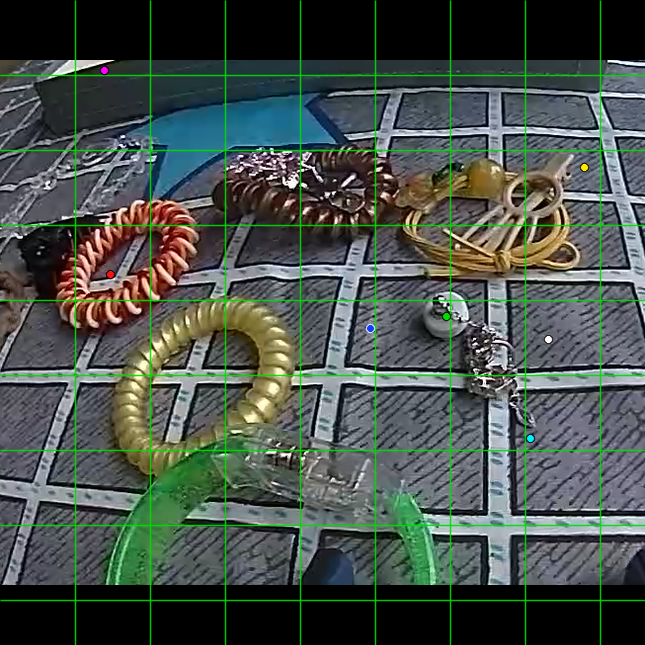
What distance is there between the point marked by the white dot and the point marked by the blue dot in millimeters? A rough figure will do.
About 49 mm
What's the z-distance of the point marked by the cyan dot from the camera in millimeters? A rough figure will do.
About 137 mm
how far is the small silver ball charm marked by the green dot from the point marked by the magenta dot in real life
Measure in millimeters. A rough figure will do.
About 233 mm
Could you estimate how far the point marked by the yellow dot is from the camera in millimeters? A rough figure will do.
About 203 mm
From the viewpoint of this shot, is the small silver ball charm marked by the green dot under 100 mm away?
No
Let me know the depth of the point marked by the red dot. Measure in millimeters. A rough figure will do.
About 216 mm
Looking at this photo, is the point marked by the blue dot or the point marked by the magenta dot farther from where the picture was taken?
The point marked by the magenta dot
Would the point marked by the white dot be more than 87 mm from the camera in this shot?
Yes
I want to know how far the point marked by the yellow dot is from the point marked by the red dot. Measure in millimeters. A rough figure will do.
About 176 mm
